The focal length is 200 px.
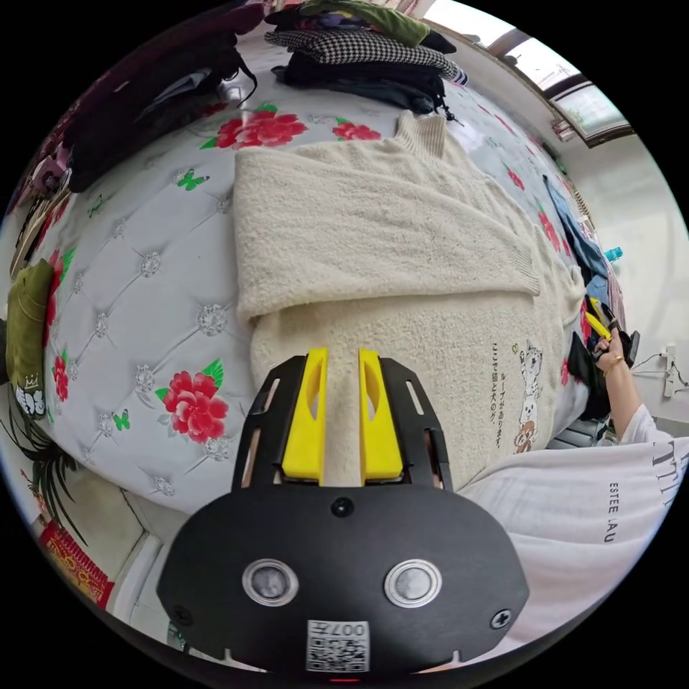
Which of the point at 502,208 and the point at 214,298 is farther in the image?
the point at 502,208

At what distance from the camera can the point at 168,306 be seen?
24.2 centimetres

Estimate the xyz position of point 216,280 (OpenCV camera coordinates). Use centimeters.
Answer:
(-19.7, -10.5, 25.9)

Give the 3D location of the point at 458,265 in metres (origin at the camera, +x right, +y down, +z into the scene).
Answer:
(0.205, -0.154, 0.318)

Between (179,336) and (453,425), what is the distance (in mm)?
484

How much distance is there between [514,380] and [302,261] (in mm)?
486

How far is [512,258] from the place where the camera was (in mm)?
361

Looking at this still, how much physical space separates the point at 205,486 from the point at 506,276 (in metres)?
0.724

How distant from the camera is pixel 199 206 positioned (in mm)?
244

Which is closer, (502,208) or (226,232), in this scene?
(226,232)

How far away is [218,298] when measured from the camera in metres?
0.261

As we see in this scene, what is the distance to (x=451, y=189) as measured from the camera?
322 mm

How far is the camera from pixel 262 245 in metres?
0.215

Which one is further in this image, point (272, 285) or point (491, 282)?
point (491, 282)

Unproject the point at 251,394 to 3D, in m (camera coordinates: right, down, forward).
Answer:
(-0.138, 0.064, 0.272)

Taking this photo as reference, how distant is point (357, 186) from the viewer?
0.272 m

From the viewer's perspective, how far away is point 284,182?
226mm

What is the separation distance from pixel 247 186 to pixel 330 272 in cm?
18.1

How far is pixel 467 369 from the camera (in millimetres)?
327

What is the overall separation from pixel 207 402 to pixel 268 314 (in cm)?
16.8

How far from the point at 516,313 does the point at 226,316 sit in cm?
57.1
